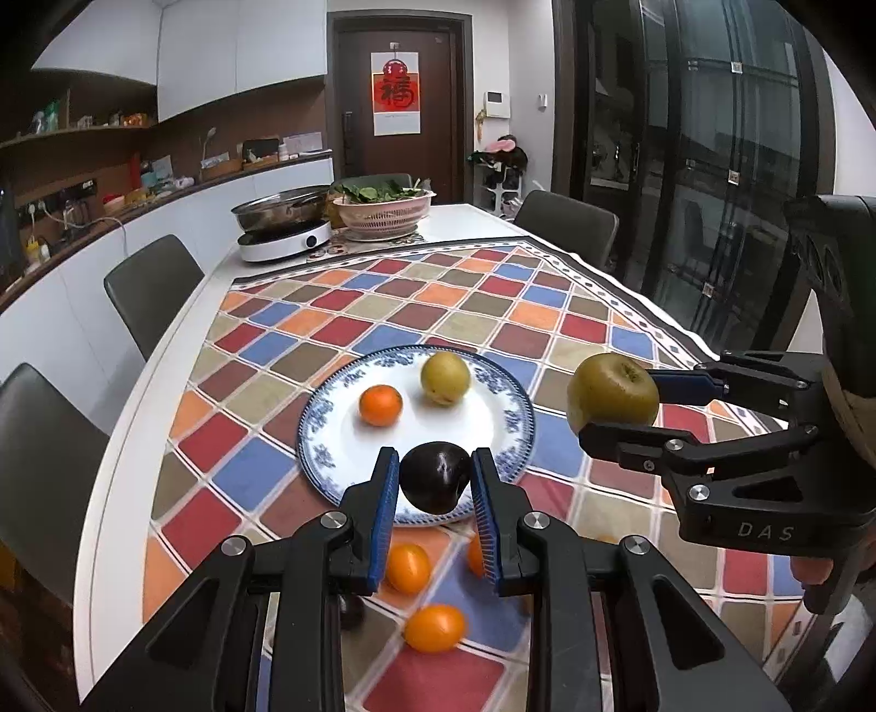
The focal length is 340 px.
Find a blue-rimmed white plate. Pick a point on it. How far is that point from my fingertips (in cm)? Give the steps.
Where the fingertips would meet: pixel (433, 460), depth ≈ 13.1 cm
Blue-rimmed white plate: pixel (494, 416), depth ≈ 30.8 cm
Forward = object depth − fingertip depth = 30.8 − 13.1 = 17.7 cm
Right of the fingertips ≈ 5.6 cm
Down from the fingertips ≈ 0.6 cm
Total distance = √(forward² + right² + down²) = √(17.7² + 5.6² + 0.6²) = 18.6 cm
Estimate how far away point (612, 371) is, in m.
0.139
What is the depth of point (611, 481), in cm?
24.8
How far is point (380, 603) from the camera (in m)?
0.183
